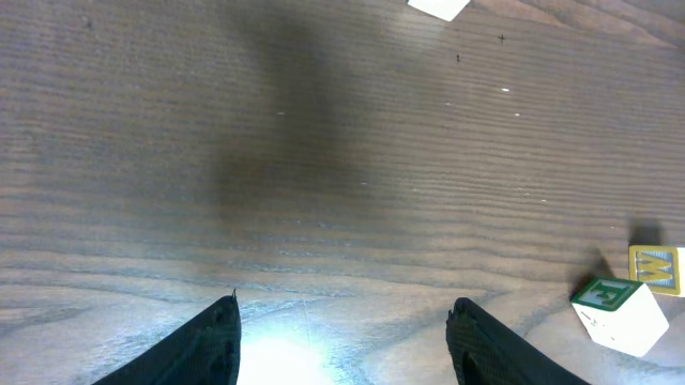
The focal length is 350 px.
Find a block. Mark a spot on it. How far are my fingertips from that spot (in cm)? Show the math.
Where the fingertips would meet: at (341, 316), depth ≈ 9.5 cm
Block: at (622, 317), depth ≈ 19.3 cm
Ahead = object depth - fingertip depth = 19.3 - 9.5 = 9.8 cm
Right of the fingertips ≈ 15.6 cm
Down from the fingertips ≈ 3.6 cm
Distance = √(ahead² + right² + down²) = √(9.8² + 15.6² + 3.6²) = 18.8 cm
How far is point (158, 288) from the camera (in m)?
0.163
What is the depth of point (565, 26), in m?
0.243
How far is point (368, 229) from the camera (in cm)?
19.2
